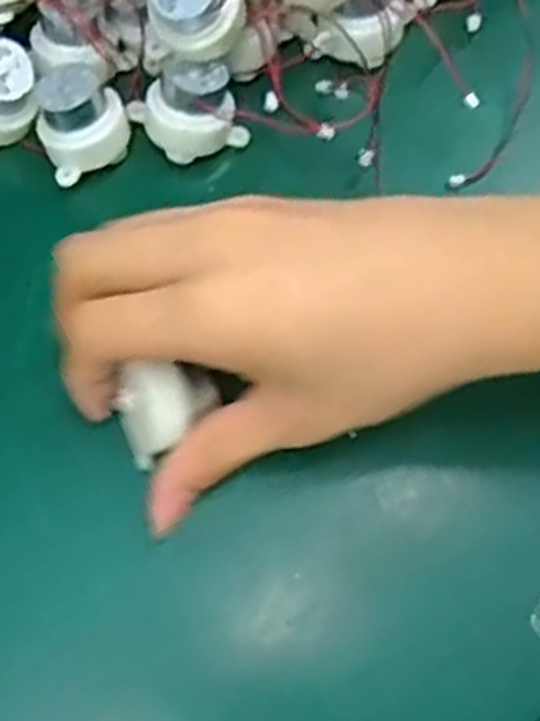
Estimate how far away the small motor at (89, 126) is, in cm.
35.6
